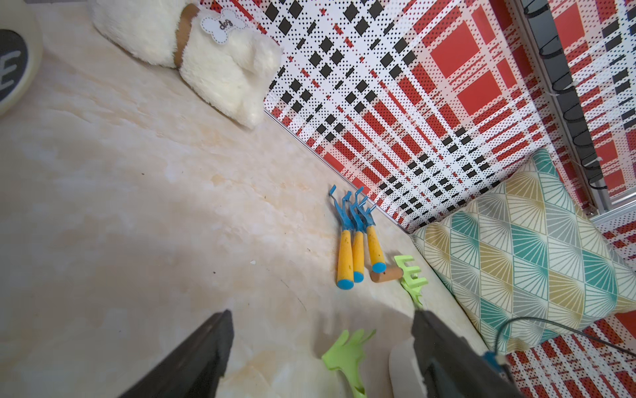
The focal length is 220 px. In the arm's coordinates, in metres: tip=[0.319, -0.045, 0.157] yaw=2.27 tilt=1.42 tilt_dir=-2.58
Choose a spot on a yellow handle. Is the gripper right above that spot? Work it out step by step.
Yellow handle: at (345, 256)
Spot straight below the gripper: (185, 395)
Offset right in the picture ≈ 0.164 m
Offset up in the picture ≈ 0.186 m
Picture right, in the arm's axes = (cos(yaw), sin(yaw)) = (cos(2.27), sin(2.27)) = (-0.644, 0.765)
Picture up, in the arm's axes = (-sin(yaw), cos(yaw)) = (-0.765, -0.644)
Move = offset right × picture right + offset up × picture up = 0.164 × (-0.644, 0.765) + 0.186 × (-0.765, -0.644) = (-0.248, 0.006) m
Goal = tip + move = (0.319, -0.045) + (-0.248, 0.006) = (0.071, -0.039) m
Distance to move = √((-0.248)² + 0.006²) = 0.248 m
Lined up (within 0.02 m)? 0.248 ≥ 0.02, so no
